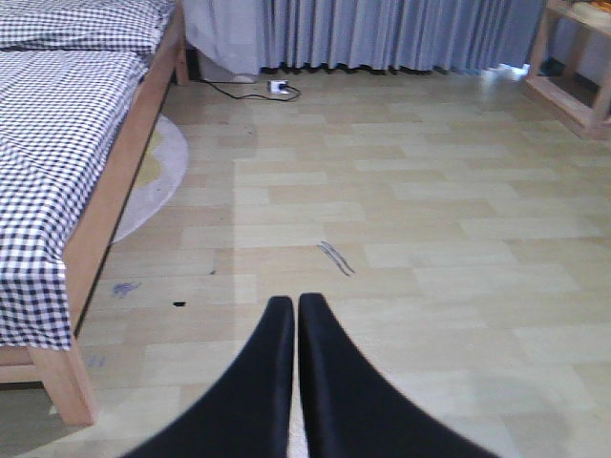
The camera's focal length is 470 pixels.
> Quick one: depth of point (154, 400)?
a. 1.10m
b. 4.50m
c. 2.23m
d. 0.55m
a. 1.10m
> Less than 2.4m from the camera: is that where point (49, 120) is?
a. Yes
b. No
a. Yes
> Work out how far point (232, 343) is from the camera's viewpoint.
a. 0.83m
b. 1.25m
b. 1.25m
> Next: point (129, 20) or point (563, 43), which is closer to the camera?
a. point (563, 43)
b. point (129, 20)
b. point (129, 20)
